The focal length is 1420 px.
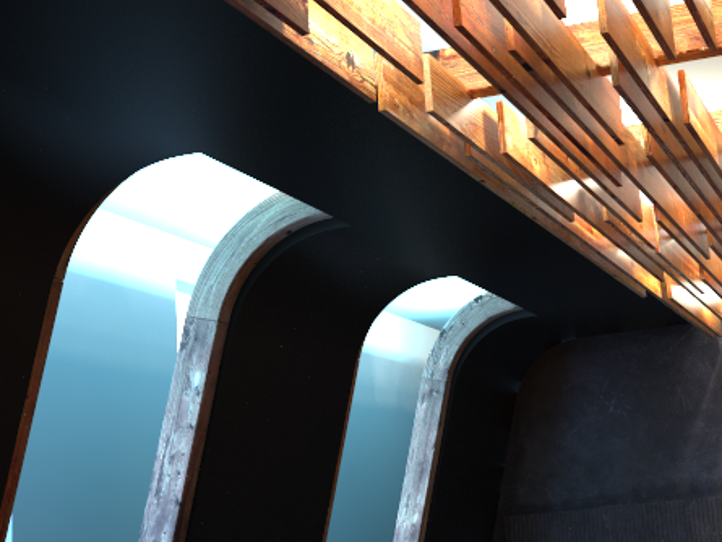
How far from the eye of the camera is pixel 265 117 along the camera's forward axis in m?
5.11

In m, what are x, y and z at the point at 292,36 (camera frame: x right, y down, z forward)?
(-0.19, -0.67, 4.05)

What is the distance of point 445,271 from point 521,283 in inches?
27.9

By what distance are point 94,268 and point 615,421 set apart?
15.3 feet

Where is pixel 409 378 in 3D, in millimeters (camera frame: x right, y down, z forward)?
(438, 947, 12699)

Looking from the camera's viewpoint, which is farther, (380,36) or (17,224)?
(17,224)

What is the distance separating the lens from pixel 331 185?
609 centimetres

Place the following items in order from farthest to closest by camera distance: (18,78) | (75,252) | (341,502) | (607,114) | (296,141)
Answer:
(341,502) → (75,252) → (296,141) → (607,114) → (18,78)

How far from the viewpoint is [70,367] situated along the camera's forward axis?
309 inches

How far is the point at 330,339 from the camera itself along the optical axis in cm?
800

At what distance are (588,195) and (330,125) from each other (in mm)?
1752

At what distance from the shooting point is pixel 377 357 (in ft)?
39.5

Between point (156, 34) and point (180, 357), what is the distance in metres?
2.90

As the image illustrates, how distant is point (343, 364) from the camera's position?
8.22 metres

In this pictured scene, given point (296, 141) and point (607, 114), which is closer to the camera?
point (607, 114)

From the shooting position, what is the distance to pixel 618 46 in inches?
167

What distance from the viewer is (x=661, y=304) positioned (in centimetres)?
978

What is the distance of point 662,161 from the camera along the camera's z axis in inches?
223

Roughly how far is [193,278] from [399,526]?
224 cm

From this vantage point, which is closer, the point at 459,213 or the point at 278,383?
the point at 459,213

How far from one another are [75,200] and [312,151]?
0.91 meters

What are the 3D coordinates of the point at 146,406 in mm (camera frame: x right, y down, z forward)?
(-1233, 779, 8532)

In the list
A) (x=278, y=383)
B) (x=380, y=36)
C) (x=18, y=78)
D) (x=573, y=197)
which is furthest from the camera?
(x=278, y=383)
